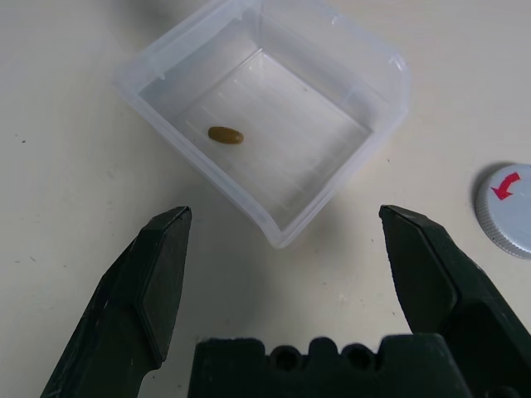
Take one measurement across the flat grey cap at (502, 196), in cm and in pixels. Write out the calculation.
Actual size ≈ 4.4 cm
Edge pixels: (502, 167), (502, 249)
Size in the image = 249 - 167 = 82 px
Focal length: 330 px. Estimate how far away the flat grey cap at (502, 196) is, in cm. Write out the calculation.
Depth = focal length · actual size / size in the image = 330 · 4.4 / 82 = 17.7 cm
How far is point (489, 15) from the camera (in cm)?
21.4
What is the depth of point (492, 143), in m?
0.183
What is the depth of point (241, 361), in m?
0.060
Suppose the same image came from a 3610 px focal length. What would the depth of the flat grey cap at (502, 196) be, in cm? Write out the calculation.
Depth = focal length · actual size / size in the image = 3610 · 4.4 / 82 = 193.7 cm
